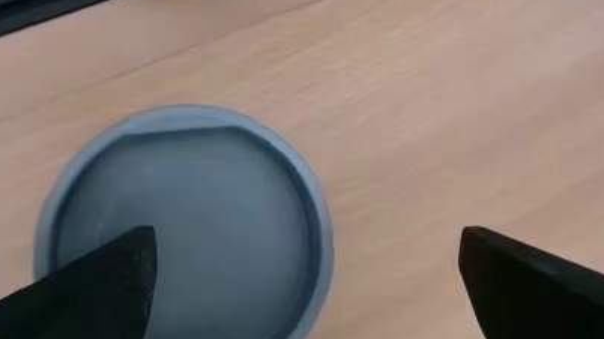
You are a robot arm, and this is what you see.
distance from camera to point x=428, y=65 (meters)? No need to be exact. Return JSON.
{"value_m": 0.23}
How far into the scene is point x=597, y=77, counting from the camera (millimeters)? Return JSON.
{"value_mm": 250}
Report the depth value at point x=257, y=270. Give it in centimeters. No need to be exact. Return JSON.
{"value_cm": 11}
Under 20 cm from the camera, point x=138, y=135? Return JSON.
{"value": true}
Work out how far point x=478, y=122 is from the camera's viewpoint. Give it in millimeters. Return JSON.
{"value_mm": 230}
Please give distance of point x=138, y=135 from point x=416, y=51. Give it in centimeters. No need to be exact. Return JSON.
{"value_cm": 15}
